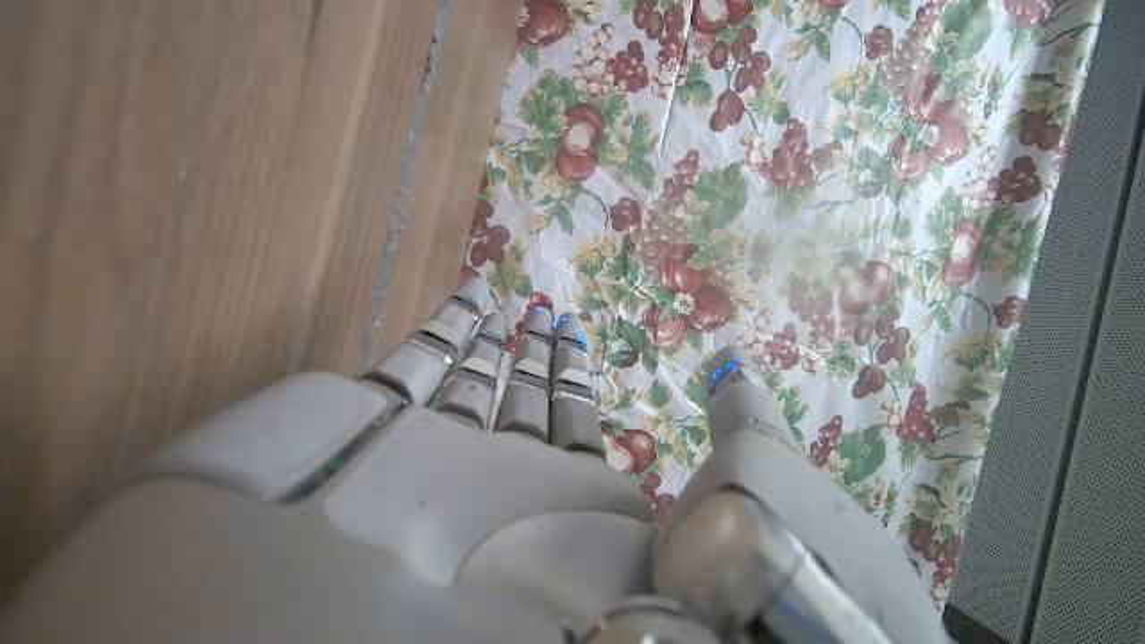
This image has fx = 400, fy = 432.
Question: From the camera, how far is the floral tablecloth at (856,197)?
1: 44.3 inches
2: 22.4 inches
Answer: 2

